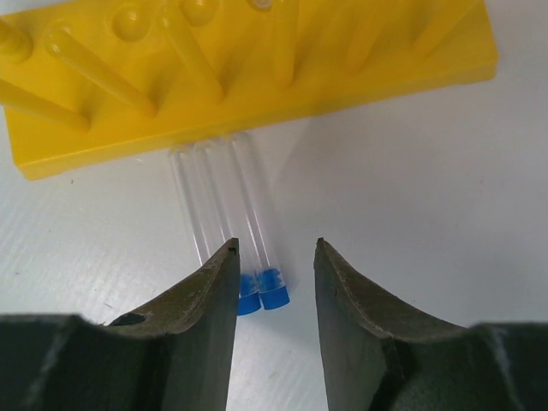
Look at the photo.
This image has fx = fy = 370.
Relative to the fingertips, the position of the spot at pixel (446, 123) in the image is higher.
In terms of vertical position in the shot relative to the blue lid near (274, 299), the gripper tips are further up.
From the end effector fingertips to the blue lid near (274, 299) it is 1.4 inches.
